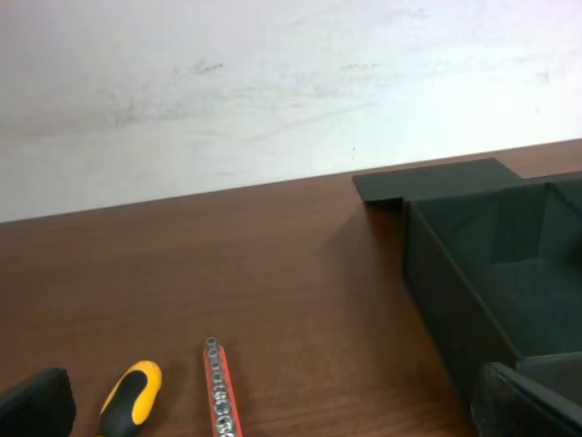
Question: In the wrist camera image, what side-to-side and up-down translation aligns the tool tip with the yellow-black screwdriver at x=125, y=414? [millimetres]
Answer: 95 millimetres left, then 144 millimetres down.

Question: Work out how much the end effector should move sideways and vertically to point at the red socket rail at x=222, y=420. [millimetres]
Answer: 33 millimetres left, then 144 millimetres down.

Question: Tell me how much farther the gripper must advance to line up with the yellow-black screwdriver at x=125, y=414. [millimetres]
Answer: 118 millimetres.

